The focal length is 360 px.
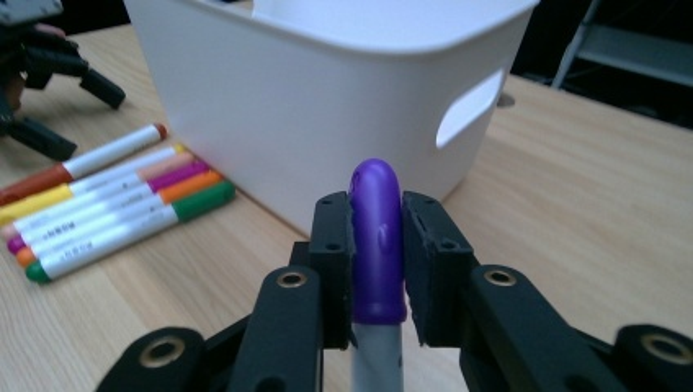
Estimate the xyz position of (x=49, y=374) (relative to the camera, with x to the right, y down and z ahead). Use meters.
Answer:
(-0.152, 0.092, 0.182)

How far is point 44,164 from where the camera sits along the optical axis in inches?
12.04

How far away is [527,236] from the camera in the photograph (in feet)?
0.88

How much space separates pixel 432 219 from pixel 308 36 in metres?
0.10

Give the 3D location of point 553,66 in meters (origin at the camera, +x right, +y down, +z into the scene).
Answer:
(1.187, -0.750, 2.009)

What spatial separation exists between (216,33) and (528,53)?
2284 millimetres

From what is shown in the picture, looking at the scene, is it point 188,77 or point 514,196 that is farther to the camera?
point 514,196

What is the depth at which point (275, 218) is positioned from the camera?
0.27 m

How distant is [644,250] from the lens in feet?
0.86

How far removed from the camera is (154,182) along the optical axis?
27.4 cm

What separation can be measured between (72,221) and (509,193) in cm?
33.5

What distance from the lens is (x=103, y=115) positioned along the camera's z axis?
0.37 m

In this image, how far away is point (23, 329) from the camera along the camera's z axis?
0.20 metres

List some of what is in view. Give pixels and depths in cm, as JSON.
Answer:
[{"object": "purple marker", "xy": [378, 237], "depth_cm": 9.7}, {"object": "white bin", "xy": [327, 105], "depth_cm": 15.9}]

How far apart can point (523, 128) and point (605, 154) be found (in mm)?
81

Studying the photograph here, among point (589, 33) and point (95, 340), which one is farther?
point (589, 33)

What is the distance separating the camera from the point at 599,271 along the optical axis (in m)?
0.25

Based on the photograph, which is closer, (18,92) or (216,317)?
(216,317)
